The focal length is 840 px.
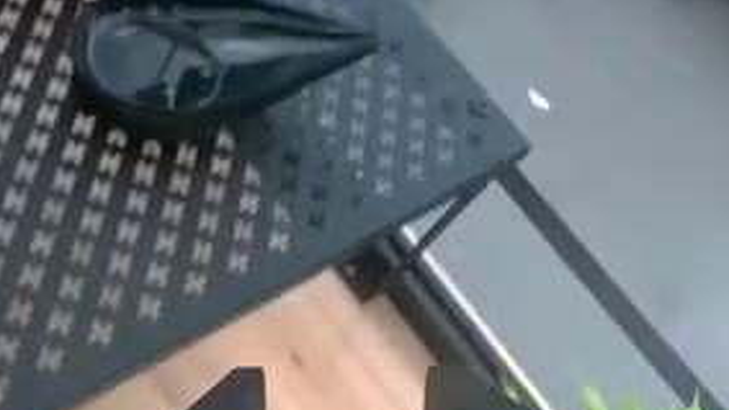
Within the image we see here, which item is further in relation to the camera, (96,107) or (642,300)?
(642,300)

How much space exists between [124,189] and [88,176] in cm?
1.1

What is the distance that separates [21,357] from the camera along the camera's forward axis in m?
0.21

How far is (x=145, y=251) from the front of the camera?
24.3 centimetres

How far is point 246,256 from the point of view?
0.839ft

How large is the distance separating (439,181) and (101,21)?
127 mm

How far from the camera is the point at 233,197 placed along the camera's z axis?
0.871ft

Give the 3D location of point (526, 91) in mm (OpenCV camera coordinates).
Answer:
(353, -249, 1931)

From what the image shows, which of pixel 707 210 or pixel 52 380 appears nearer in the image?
pixel 52 380

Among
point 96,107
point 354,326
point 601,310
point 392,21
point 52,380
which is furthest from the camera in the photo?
point 601,310

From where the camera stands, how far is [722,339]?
1745 millimetres

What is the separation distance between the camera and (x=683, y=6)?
237.5cm

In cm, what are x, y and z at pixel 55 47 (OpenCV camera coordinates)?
(-10.2, -5.2, 27.1)

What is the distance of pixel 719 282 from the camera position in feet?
6.02

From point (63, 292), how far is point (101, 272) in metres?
0.01

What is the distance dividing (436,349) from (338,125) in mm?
169

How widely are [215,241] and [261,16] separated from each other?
7.5cm

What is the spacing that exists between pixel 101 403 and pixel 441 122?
0.606 ft

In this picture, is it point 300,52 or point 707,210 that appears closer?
point 300,52

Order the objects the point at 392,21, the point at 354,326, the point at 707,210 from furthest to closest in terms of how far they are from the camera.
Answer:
the point at 707,210, the point at 354,326, the point at 392,21

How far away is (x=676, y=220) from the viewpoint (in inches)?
74.41

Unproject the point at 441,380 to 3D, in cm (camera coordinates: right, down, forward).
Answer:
(0.9, 2.1, 10.2)

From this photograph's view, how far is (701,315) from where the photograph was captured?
1.76 m
